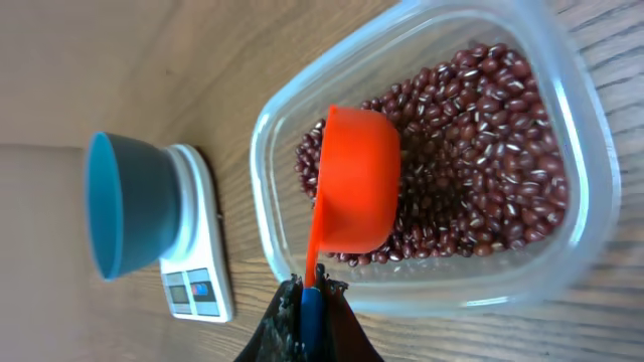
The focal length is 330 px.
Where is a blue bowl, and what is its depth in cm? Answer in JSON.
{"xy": [131, 177], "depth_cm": 31.7}
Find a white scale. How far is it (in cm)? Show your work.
Position in the image: (193, 264)
Endpoints: (173, 145), (201, 319)
Size in the image = √((201 − 173)² + (319 − 145)²) = 176 px
Real size ≈ 21.2 cm
Distance = focal length × real size ÷ size in the image = 330 × 21.2 ÷ 176 = 39.8 cm
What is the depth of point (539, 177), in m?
0.12
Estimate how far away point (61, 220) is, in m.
0.94
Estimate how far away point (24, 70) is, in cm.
57.0
